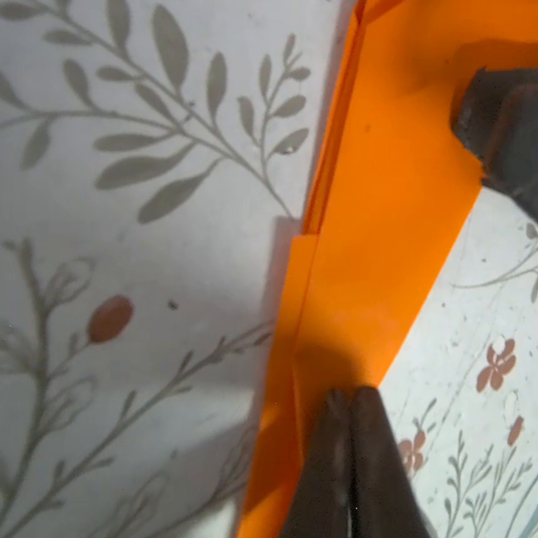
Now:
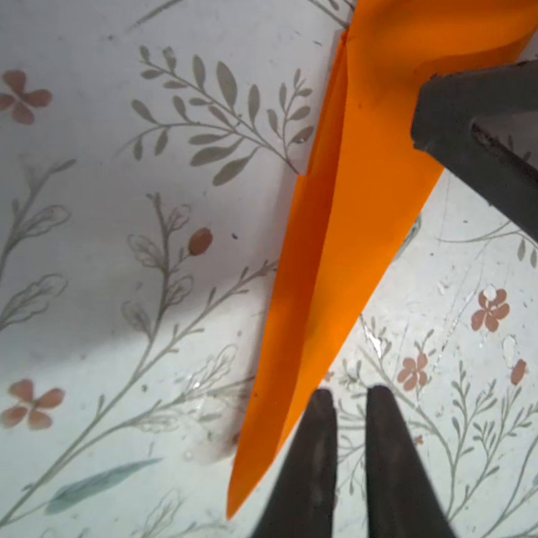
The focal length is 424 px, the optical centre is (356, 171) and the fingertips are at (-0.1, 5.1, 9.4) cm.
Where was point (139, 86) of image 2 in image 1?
out of view
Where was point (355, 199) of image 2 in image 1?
[362, 240]
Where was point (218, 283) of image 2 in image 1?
[142, 383]
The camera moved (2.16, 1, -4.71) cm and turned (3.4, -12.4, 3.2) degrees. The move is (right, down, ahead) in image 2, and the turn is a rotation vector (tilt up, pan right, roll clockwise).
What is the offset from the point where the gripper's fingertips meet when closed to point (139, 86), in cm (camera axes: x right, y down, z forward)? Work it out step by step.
Same point in image 1: out of view, so can't triangulate
Depth ~ 11.4 cm
Right of the camera ~ -5.8 cm
Down from the camera ~ -2.1 cm
From the fingertips = (right, down, depth) - fingertips = (-5.8, -2.1, 11.4) - (-0.1, 5.1, 9.4) = (-5.7, -7.2, 2.0) cm
Would the fingertips close on that exact spot? no
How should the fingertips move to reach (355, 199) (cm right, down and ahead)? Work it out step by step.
Same point in image 1: (362, 240)
Lens distortion: small
Without the rotation = (362, 240) rotated by (-3.4, 12.4, -3.2) degrees = (461, 265)
Shift in x = 461 - 355 = 106 px
Pixels from centre = 461 - 356 = 105 px
Depth = (focal length * move right - pixels from centre * move ahead) / shift = (424 * 2.16 - 105 * (-4.71)) / 106 = (915.84 - (-494.55)) / 106 = 1410.39 / 106 = 13.3 cm
Right of the camera = (x - centre x) * depth / focal length = (355 - 356) * 13.3 / 424 = 0.0 cm
Down from the camera = (y - centre y) * depth / focal length = (199 - 171) * 13.3 / 424 = 0.9 cm
From the fingertips = (right, down, depth) - fingertips = (0.0, 0.9, 13.3) - (-0.1, 5.1, 9.4) = (0.1, -4.2, 3.9) cm
Would the fingertips close on that exact spot? no
